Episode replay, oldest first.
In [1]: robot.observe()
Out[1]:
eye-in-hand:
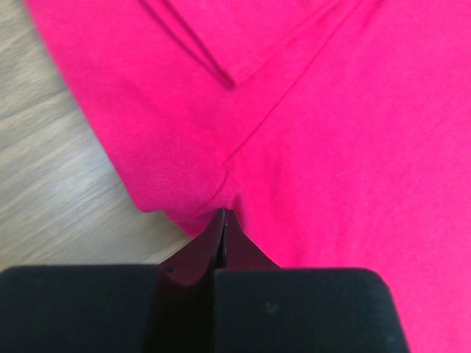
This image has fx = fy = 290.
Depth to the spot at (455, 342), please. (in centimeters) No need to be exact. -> 24 centimeters.
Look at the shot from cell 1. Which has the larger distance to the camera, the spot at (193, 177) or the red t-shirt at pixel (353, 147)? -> The red t-shirt at pixel (353, 147).
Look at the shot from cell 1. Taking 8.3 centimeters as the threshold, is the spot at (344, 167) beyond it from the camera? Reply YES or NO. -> YES.
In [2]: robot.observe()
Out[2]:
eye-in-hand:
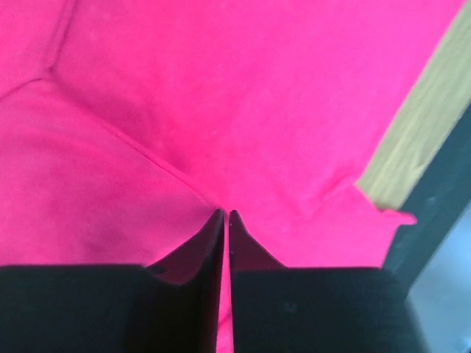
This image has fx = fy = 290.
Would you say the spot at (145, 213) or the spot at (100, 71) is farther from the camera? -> The spot at (145, 213).
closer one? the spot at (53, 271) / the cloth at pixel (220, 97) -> The spot at (53, 271).
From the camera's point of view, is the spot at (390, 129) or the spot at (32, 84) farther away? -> The spot at (390, 129).
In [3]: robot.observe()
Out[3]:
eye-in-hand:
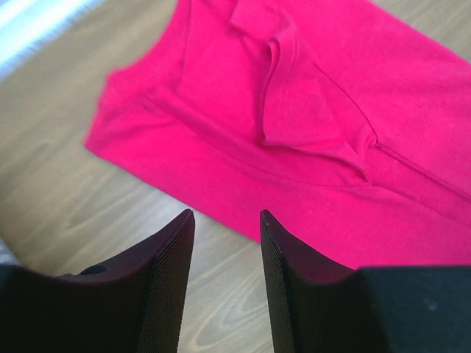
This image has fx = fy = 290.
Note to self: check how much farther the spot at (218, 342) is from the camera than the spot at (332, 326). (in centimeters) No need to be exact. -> 23 centimeters.
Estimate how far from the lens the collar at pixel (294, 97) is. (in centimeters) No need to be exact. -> 27 centimeters.
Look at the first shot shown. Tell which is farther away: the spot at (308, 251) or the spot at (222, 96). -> The spot at (308, 251).
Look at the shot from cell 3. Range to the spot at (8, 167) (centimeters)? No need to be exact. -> 26 centimeters.
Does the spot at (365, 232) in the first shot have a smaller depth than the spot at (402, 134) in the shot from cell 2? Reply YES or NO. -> YES.
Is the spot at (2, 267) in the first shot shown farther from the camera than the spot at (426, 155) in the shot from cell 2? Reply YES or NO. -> NO.
